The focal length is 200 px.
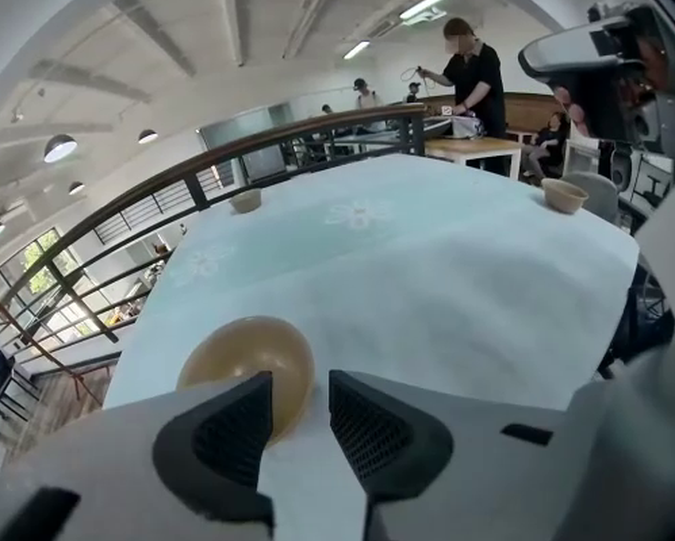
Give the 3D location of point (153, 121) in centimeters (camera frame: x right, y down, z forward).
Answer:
(-449.5, -397.3, 321.2)

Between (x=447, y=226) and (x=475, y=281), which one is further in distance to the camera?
(x=447, y=226)

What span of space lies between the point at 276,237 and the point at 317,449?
37.1 cm

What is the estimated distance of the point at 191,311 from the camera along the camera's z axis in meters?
0.261

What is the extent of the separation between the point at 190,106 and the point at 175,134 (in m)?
0.873

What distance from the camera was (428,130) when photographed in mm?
1275

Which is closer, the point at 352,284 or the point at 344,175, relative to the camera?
the point at 352,284

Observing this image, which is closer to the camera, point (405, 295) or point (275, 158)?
point (405, 295)

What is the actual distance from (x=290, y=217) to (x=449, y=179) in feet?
1.568

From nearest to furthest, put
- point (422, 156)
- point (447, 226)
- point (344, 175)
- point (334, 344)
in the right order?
point (334, 344)
point (447, 226)
point (344, 175)
point (422, 156)

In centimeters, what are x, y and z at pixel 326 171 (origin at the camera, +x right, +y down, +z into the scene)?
(-3.7, -43.9, 85.3)

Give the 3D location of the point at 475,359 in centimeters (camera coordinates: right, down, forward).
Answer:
(12.9, 7.9, 16.7)

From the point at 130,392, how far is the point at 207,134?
680.9 cm

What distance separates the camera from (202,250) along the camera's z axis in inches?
16.84

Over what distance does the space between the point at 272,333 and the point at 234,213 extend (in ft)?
1.908

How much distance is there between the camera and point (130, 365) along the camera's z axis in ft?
0.596

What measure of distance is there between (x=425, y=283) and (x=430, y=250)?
0.243 ft

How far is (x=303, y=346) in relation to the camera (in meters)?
0.158

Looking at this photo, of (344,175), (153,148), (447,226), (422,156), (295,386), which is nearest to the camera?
(295,386)

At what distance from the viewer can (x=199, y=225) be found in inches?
23.55

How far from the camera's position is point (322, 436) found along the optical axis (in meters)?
0.133

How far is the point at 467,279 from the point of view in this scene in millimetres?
246

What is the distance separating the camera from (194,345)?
0.688ft
